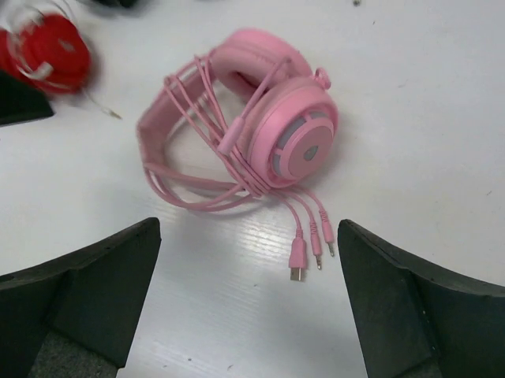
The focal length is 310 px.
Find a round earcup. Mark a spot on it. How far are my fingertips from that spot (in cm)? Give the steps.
Where the fingertips would meet: at (247, 226), depth ~ 14.9 cm
Round earcup: at (285, 142), depth ~ 25.7 cm
Forward = object depth - fingertip depth = 25.7 - 14.9 = 10.8 cm
Right of the fingertips ~ 2.7 cm
Down from the fingertips ~ -5.6 cm
Straight-line distance = sqrt(forward**2 + right**2 + down**2) = sqrt(10.8**2 + 2.7**2 + (-5.6)**2) = 12.5 cm
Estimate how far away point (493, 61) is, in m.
0.329
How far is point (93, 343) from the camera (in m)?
0.091
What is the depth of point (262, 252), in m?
0.322
